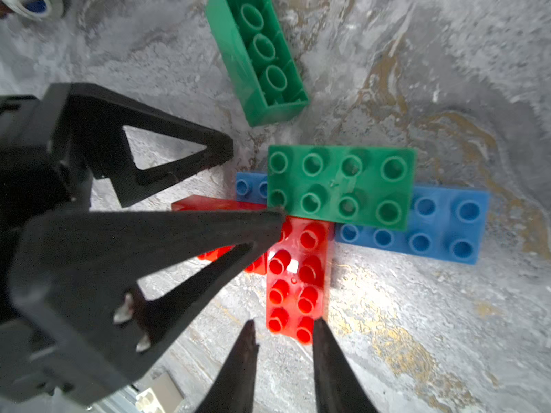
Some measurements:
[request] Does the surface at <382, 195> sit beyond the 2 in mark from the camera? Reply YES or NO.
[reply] YES.
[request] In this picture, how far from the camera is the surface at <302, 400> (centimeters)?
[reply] The surface at <302, 400> sits about 17.6 cm away.
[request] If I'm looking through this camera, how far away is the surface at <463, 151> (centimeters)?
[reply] 11.1 cm from the camera.
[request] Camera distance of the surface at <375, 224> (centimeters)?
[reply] About 9.3 cm from the camera.
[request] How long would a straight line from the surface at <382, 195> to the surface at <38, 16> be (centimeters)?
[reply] ~31.0 cm
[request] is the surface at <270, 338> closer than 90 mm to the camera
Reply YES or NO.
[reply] NO.
